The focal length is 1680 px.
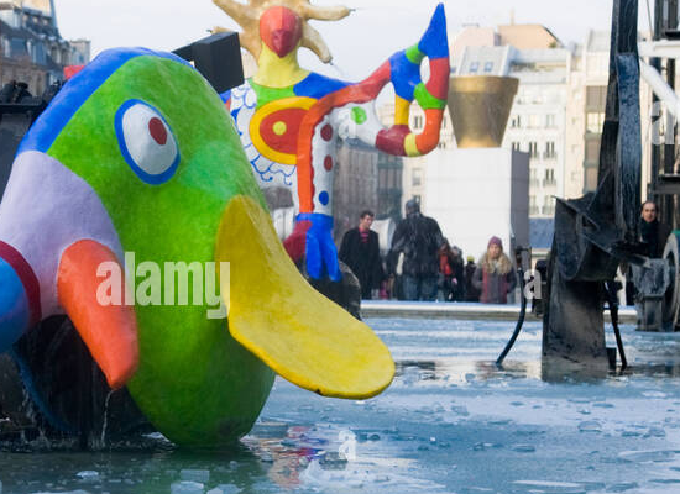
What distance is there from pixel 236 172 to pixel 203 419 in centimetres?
111

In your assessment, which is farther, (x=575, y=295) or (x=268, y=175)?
(x=268, y=175)

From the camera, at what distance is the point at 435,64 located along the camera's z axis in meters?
18.2

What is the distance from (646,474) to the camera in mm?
6771

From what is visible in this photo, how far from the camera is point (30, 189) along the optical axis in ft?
22.6

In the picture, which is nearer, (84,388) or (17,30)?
(84,388)

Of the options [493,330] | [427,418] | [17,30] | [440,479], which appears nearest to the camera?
[440,479]

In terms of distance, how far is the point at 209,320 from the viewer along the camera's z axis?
6894mm

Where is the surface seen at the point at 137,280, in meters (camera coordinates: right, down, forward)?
(-0.83, 0.14, 6.88)

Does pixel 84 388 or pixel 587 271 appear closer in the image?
pixel 84 388

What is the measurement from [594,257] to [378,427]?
181 inches

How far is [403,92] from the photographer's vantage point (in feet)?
60.6

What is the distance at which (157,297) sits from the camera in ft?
22.5

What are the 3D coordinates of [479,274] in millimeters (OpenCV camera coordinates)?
(2357, 484, 29099)

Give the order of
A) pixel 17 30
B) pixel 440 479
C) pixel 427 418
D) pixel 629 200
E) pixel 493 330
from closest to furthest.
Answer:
pixel 440 479 < pixel 427 418 < pixel 629 200 < pixel 493 330 < pixel 17 30

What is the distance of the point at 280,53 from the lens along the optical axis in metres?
19.5

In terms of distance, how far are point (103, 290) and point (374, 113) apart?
41.9ft

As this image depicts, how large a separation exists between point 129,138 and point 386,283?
75.0 ft

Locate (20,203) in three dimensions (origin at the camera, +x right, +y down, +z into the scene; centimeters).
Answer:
(-132, -18, 687)

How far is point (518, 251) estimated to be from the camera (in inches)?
576

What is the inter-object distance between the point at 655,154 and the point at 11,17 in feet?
165

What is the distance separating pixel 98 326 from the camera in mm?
6659

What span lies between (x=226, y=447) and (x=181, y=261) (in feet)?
2.98
